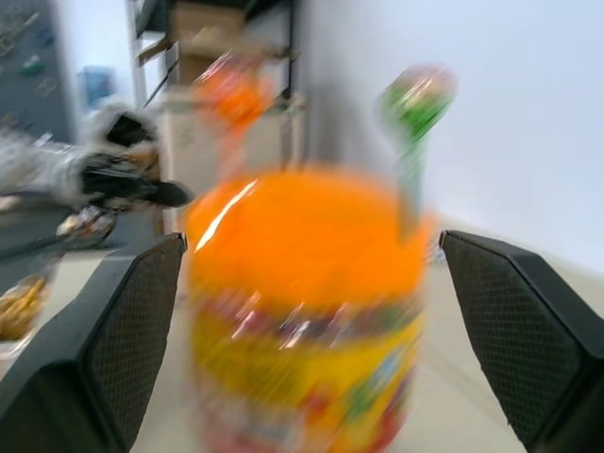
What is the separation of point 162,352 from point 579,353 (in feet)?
0.256

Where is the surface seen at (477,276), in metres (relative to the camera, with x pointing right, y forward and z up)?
(0.042, 0.085, -0.011)

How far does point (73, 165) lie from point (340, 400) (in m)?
0.313

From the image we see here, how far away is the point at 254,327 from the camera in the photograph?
16.4 centimetres

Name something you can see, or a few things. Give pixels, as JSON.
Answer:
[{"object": "jar", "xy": [302, 274]}]

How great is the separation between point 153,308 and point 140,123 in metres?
0.327

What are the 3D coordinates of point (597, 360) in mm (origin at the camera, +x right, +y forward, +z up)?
(45, 55, -20)

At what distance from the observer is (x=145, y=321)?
74 mm

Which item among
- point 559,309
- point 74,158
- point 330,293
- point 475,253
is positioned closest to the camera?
point 559,309

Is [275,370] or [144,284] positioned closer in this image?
[144,284]

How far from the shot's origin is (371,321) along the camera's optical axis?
6.30 inches

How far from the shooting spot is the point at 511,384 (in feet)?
0.234

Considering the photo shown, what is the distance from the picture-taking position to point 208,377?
188 millimetres

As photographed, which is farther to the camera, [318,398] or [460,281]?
[318,398]

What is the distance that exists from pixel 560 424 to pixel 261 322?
11.8 centimetres

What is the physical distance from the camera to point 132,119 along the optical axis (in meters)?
0.355

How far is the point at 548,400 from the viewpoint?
62 mm

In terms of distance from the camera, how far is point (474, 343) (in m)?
0.086
